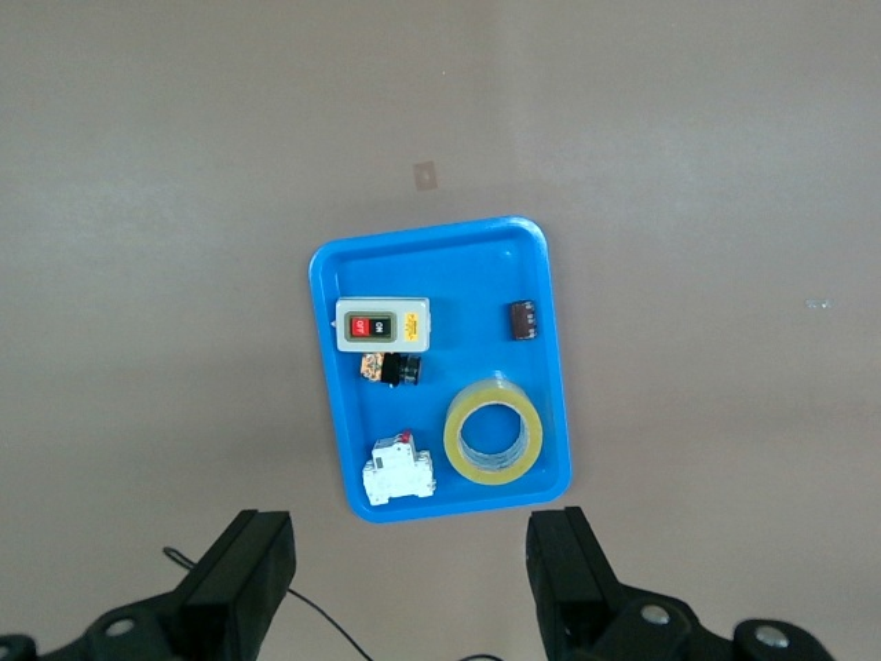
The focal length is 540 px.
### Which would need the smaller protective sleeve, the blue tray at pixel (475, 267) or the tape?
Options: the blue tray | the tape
the tape

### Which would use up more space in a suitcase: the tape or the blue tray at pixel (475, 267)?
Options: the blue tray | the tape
the blue tray

